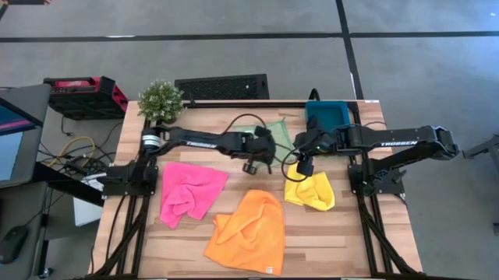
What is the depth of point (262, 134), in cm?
92.7
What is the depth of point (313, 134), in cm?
71.2
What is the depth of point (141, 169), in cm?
87.0
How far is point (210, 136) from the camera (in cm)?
75.2
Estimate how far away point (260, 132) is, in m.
0.931
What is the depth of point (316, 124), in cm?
84.4
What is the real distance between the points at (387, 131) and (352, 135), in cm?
9.3
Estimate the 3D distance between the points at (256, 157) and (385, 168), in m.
0.448
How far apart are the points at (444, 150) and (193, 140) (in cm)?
68.8
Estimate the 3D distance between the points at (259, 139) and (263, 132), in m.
0.126
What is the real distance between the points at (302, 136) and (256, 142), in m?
0.147
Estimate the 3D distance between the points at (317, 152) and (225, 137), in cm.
29.2
